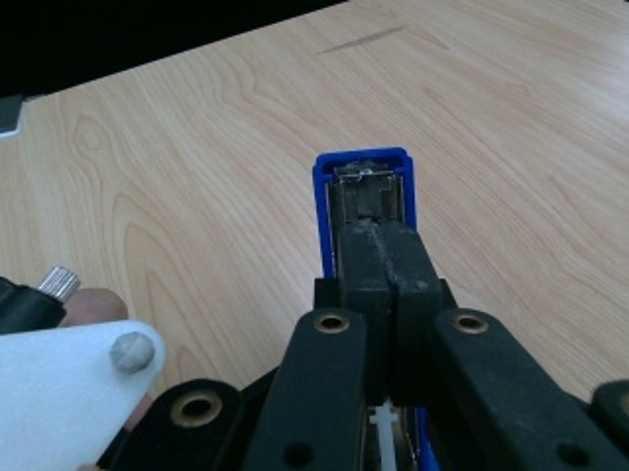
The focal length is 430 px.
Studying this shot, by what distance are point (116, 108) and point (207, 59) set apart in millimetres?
85

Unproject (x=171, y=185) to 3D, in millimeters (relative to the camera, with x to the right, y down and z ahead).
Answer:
(-87, -31, 268)

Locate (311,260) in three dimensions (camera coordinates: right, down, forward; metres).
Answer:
(-0.001, 0.013, 0.224)

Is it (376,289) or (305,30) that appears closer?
(376,289)

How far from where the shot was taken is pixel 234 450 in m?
0.055

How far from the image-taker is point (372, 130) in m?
0.288

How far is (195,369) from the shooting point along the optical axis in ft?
0.630

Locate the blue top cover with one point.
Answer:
[364, 171]

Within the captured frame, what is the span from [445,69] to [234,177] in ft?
0.618

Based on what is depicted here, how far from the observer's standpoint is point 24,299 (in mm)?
68

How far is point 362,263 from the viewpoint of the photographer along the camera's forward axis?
0.085 metres

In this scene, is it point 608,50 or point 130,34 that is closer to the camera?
point 608,50

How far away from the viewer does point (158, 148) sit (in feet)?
0.958

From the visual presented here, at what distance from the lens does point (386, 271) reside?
8.2 centimetres

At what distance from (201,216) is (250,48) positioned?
0.629 ft

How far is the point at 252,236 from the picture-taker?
0.780 feet

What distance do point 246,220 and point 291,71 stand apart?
0.514 feet

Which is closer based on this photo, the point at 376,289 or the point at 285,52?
the point at 376,289
